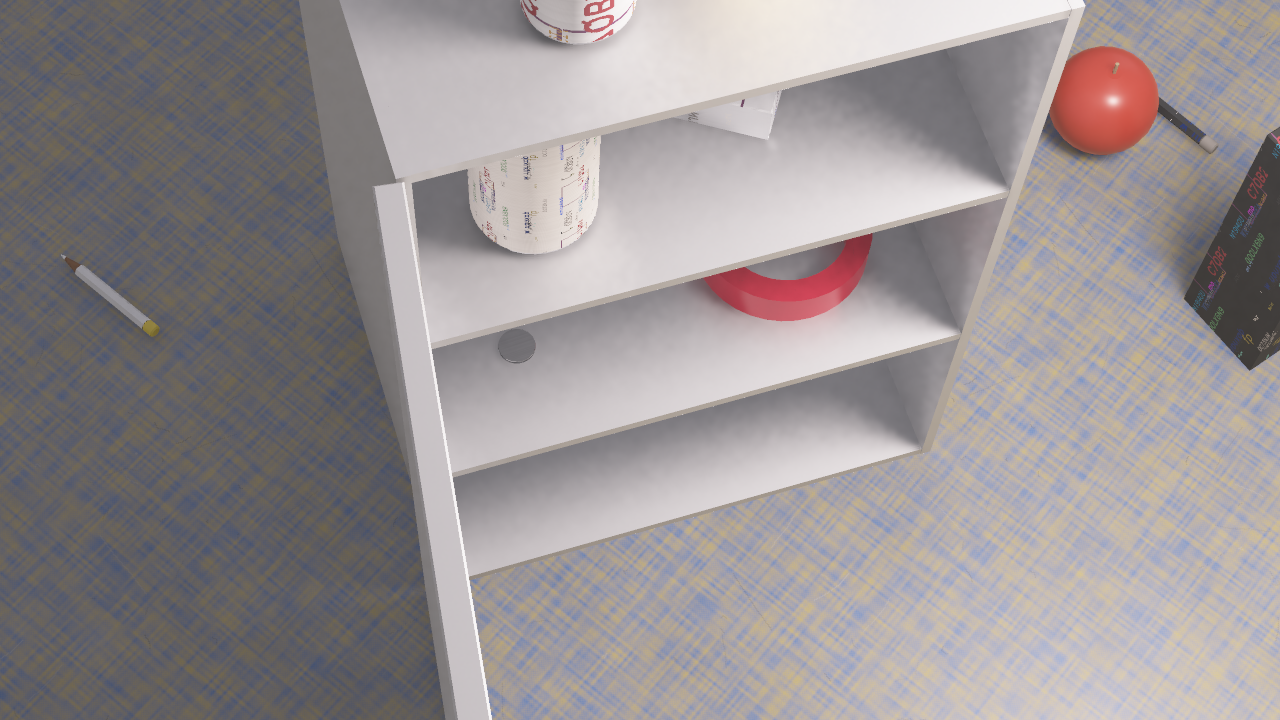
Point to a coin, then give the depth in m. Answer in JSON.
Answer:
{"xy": [516, 346], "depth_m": 1.333}

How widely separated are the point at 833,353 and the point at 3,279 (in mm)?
568

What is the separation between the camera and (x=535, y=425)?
1.31 metres

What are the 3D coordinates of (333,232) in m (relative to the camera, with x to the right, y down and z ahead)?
(-0.206, -0.086, 1.557)

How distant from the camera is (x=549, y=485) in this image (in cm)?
147.2

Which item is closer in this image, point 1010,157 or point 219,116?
point 1010,157

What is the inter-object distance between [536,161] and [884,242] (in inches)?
13.43

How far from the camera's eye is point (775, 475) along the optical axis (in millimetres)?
1480

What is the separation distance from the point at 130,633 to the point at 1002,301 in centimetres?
60.6

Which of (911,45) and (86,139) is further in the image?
(86,139)

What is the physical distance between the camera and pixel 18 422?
148.6 centimetres

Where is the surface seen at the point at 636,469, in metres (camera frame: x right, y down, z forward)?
(-0.002, 0.070, 1.479)

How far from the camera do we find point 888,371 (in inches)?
59.71

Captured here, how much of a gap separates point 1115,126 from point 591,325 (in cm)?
42.9

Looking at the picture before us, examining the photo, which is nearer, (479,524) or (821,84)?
(821,84)

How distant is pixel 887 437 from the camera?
1495 mm

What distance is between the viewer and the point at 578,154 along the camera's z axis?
1106 millimetres

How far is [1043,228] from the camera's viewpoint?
62.11 inches
